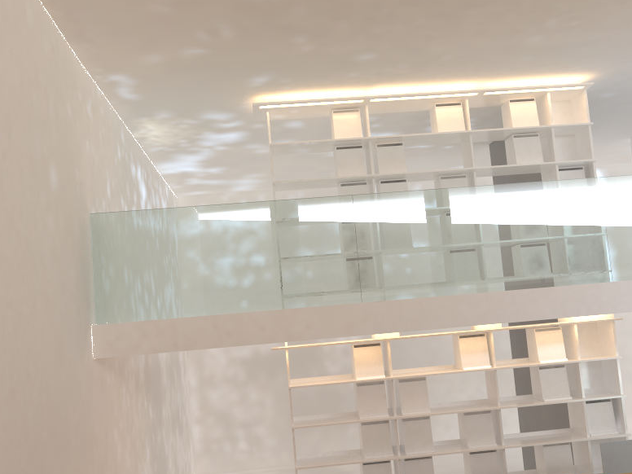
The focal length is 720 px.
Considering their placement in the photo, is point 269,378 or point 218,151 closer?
point 218,151

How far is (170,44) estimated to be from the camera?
4.94m

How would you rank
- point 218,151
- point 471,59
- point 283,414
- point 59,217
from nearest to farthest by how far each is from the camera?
point 59,217 → point 471,59 → point 218,151 → point 283,414

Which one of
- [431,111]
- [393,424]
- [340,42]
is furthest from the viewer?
[431,111]

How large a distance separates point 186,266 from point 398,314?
4.91 feet

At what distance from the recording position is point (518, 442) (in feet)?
20.1

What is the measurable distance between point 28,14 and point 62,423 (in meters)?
2.24

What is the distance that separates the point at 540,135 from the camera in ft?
21.9

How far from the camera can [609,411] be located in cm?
622

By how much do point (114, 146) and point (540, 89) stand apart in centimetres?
370

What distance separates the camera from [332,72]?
5.75 m

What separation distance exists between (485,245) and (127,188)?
3263mm

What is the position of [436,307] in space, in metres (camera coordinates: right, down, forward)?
(0.83, 0.48, 4.94)

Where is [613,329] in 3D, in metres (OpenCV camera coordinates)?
(2.58, 0.80, 6.23)

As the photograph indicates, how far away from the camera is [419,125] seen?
24.7 feet

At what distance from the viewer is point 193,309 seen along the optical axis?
494cm

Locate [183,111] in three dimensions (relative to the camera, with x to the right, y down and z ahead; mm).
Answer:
(-1166, -1108, 6406)

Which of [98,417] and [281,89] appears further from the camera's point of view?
[281,89]

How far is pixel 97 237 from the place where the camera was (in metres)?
4.96

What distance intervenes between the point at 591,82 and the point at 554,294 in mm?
2320

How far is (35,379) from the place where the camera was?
357 cm

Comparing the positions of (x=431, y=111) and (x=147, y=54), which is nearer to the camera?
(x=147, y=54)

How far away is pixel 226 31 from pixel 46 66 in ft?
3.93
